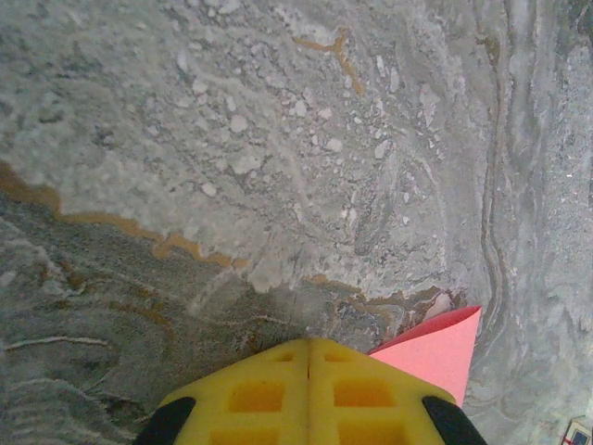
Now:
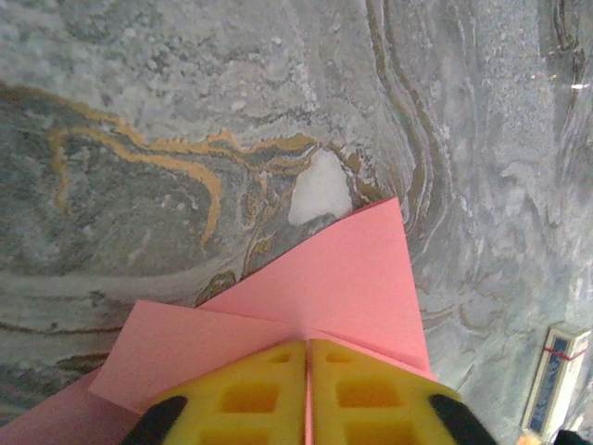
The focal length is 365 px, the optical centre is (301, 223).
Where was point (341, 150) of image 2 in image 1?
[452, 293]
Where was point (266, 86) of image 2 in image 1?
[424, 262]
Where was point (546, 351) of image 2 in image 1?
[566, 442]
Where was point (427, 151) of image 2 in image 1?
[500, 286]
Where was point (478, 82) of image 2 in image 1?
[541, 235]
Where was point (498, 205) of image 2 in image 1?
[542, 318]
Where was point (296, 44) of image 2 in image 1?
[443, 236]
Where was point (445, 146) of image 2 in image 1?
[512, 281]
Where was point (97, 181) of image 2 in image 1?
[344, 322]
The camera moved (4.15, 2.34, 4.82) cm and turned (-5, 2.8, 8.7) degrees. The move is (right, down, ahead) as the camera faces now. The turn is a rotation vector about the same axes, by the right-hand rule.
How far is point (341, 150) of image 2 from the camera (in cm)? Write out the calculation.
Match in image 1: (452, 293)
Lens distortion: small
Corrected for the turn = (452, 293) rotated by (5, -2.8, -8.7) degrees = (436, 238)
Parallax in x = 436 - 341 = 95 px
Pixels from centre = 436 - 301 = 135 px
Depth = (focal length * move right - pixels from centre * move ahead) / parallax = (365 * 4.15 - 135 * 4.82) / 95 = (1514.75 - 650.7) / 95 = 864.05 / 95 = 9.1 cm
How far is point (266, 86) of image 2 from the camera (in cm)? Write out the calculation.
Match in image 1: (424, 262)
Lens distortion: small
Corrected for the turn = (424, 262) rotated by (5, -2.8, -8.7) degrees = (406, 212)
Parallax in x = 406 - 266 = 140 px
Pixels from centre = 406 - 301 = 105 px
Depth = (focal length * move right - pixels from centre * move ahead) / parallax = (365 * 4.15 - 105 * 4.82) / 140 = (1514.75 - 506.1) / 140 = 1008.65 / 140 = 7.2 cm
